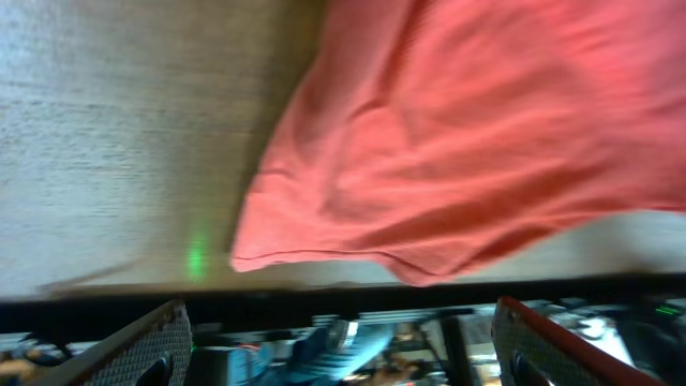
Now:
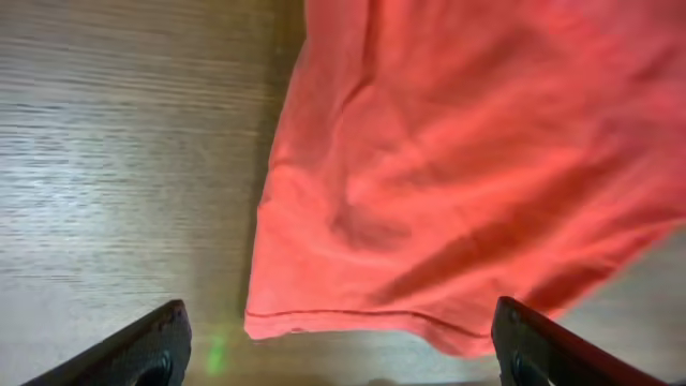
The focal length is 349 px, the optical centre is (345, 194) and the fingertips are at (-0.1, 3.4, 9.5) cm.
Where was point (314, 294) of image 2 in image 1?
[295, 241]
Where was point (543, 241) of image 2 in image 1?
[507, 222]
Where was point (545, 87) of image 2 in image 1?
[556, 114]
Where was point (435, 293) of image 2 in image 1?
[405, 244]
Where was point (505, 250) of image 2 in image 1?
[473, 225]
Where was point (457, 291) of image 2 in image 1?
[424, 245]
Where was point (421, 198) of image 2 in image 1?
[408, 188]
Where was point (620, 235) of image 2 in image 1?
[572, 216]
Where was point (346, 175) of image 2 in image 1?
[339, 171]
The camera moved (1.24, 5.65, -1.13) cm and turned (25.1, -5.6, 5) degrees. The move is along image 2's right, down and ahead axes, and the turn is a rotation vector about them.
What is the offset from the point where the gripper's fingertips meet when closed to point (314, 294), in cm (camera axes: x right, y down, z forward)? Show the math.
Match in image 1: (295, 241)
Lens distortion: small
Corrected for the turn = (295, 241) rotated by (-25.1, 5.6, -5) degrees = (337, 421)
Disparity in y = 421 - 294 = 127 px
Pixels from centre = 421 - 194 = 227 px
Depth = (focal length · move down - pixels from centre · move ahead) / disparity = (349 · 5.65 - 227 · (-1.13)) / 127 = (1971.85 - (-256.51)) / 127 = 2228.36 / 127 = 17.5 cm
Right of the camera = (x - centre x) · depth / focal length = (314 - 345) · 17.5 / 349 = -1.6 cm
Down from the camera = (y - centre y) · depth / focal length = (294 - 194) · 17.5 / 349 = 5.0 cm
Offset = (right, down, depth) - fingertips = (-1.6, 5.0, 17.5) - (-0.1, 3.4, 9.5) = (-1.5, 1.6, 8.0) cm
Between the fingers? no
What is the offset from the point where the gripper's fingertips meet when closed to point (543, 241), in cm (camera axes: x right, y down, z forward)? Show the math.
Match in image 1: (507, 222)
Lens distortion: small
Corrected for the turn = (507, 222) rotated by (-25.1, 5.6, -5) degrees = (588, 380)
Disparity in y = 380 - 241 = 139 px
Pixels from centre = 380 - 194 = 186 px
Depth = (focal length · move down - pixels from centre · move ahead) / disparity = (349 · 5.65 - 186 · (-1.13)) / 139 = (1971.85 - (-210.18)) / 139 = 2182.03 / 139 = 15.7 cm
Right of the camera = (x - centre x) · depth / focal length = (543 - 345) · 15.7 / 349 = 8.9 cm
Down from the camera = (y - centre y) · depth / focal length = (241 - 194) · 15.7 / 349 = 2.1 cm
Offset = (right, down, depth) - fingertips = (8.9, 2.1, 15.7) - (-0.1, 3.4, 9.5) = (9.0, -1.3, 6.2) cm
Between the fingers? no
